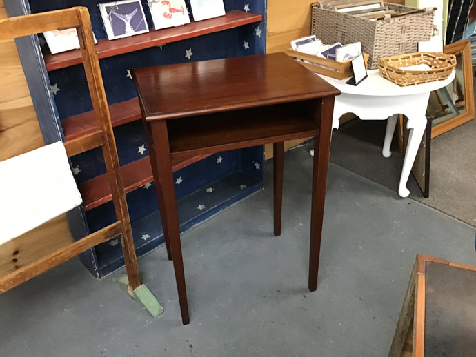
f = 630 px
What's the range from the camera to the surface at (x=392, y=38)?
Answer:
It's about 2.506 m away.
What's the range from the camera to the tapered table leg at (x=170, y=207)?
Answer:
It's about 1.841 m away.
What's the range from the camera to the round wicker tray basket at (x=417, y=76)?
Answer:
It's about 2.340 m away.
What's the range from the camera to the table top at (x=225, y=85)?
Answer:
It's about 1.846 m away.
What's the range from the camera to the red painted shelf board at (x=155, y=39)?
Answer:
It's about 2.059 m away.
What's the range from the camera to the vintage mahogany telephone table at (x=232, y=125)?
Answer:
It's about 1.910 m away.
